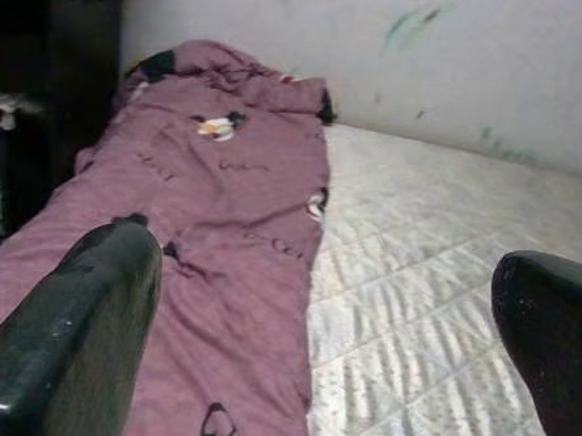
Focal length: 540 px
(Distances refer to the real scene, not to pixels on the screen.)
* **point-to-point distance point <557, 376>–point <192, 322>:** 0.56 m
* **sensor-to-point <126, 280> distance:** 0.08 m
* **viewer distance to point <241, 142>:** 1.05 m
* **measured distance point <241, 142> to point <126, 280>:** 0.98 m
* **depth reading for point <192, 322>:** 0.61 m
